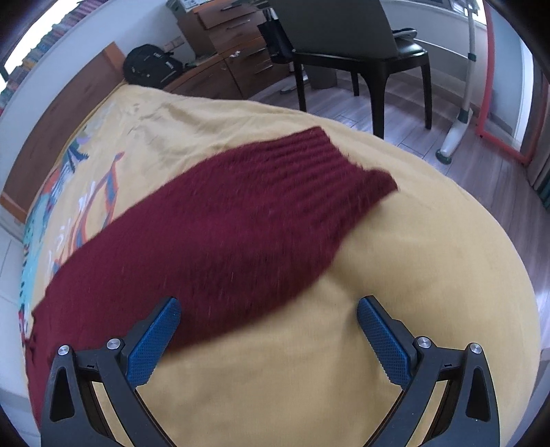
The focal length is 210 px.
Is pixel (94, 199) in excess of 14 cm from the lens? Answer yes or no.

Yes

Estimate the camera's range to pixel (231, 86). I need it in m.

1.163 m

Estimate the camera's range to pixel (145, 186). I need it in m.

0.217 m

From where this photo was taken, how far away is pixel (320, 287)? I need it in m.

0.108 m

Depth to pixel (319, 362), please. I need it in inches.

3.5 in

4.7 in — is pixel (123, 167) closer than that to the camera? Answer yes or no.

No

